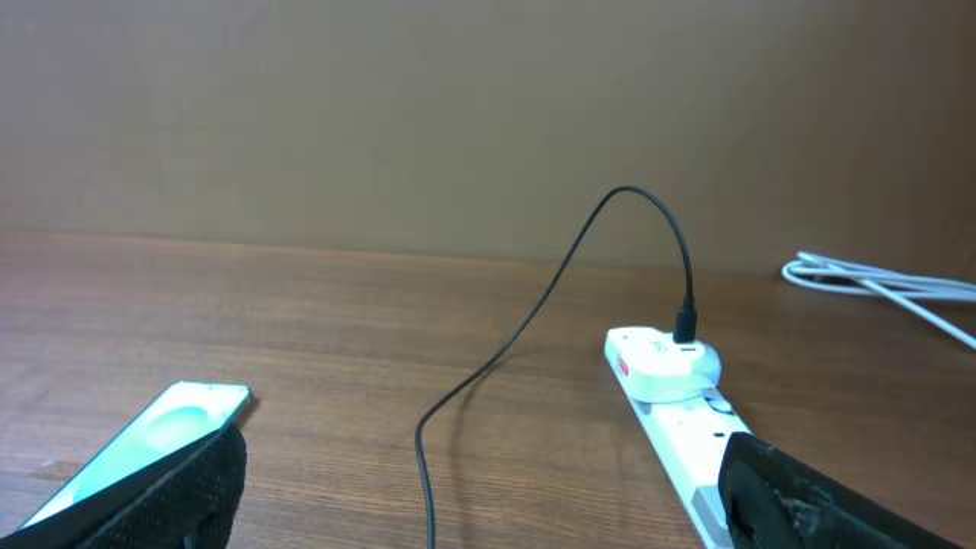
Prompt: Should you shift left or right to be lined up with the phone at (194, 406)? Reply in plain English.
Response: Going by the photo, left.

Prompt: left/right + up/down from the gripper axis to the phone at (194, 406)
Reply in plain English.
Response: Shift 21.6 centimeters left and 17.0 centimeters down.

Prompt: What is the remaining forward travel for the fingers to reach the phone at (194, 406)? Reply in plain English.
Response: That'd be 21.7 centimeters.

